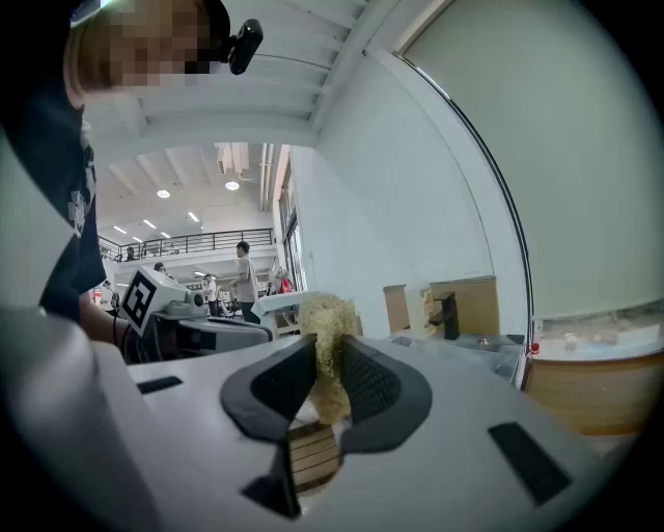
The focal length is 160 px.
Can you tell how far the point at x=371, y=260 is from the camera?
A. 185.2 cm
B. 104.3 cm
B. 104.3 cm
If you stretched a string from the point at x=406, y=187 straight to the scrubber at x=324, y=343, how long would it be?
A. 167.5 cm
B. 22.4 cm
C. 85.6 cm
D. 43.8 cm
C. 85.6 cm
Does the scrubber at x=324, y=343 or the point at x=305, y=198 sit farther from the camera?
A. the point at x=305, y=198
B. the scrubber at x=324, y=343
A. the point at x=305, y=198
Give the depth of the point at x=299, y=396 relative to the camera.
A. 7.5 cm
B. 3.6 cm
A. 7.5 cm
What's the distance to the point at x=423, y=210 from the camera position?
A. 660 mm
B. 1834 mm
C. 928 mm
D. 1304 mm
A. 660 mm
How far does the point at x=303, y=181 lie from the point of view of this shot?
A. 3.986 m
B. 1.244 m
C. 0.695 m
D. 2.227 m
D. 2.227 m
